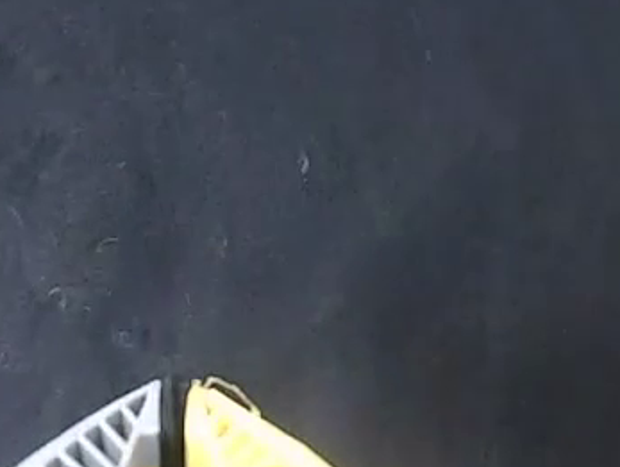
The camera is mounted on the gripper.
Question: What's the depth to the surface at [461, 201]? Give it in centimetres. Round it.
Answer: 20 centimetres.

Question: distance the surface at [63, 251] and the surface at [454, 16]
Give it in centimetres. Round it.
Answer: 11 centimetres.

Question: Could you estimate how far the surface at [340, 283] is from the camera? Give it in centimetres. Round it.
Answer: 20 centimetres.

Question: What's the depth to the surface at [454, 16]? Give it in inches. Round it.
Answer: 8 inches.

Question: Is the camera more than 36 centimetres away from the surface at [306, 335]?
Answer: No.

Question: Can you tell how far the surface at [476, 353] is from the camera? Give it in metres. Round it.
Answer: 0.19 metres.

